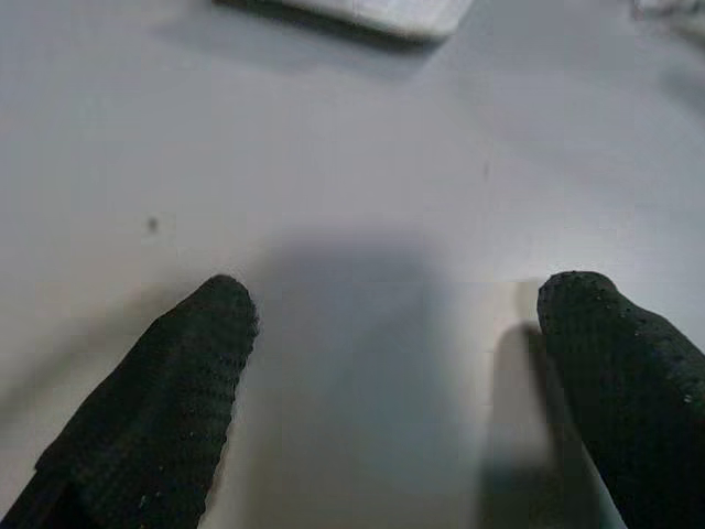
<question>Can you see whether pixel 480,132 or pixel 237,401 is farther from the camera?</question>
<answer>pixel 480,132</answer>
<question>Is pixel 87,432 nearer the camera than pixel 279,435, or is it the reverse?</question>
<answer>pixel 87,432</answer>
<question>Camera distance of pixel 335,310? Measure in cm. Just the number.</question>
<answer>10.5</answer>
